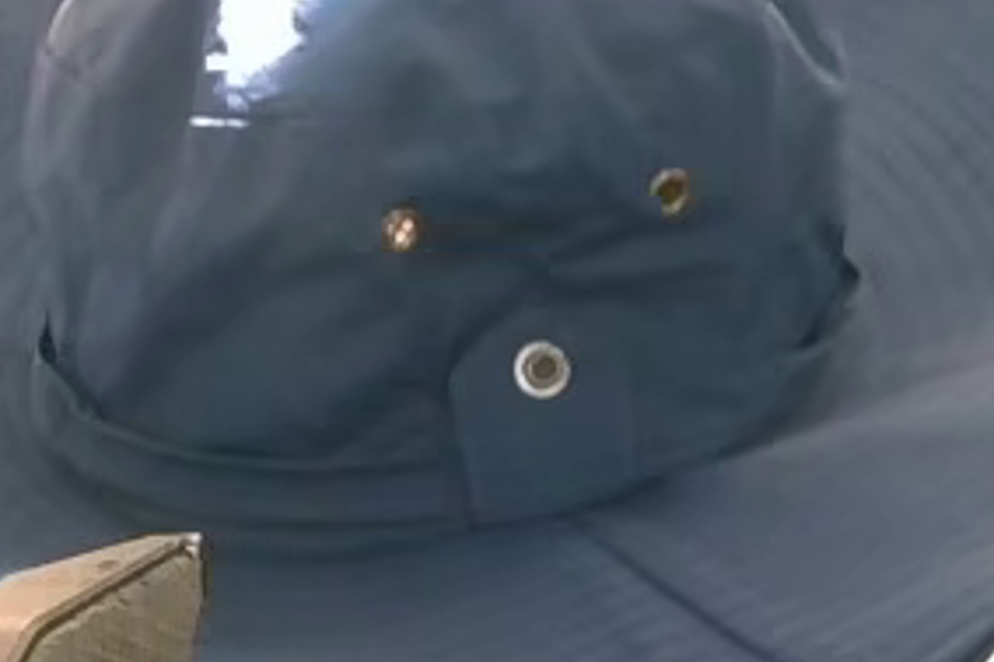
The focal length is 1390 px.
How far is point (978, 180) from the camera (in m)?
0.273
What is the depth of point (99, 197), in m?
0.213
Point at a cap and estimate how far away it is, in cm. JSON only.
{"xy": [442, 197], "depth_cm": 20.0}
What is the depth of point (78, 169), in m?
0.214
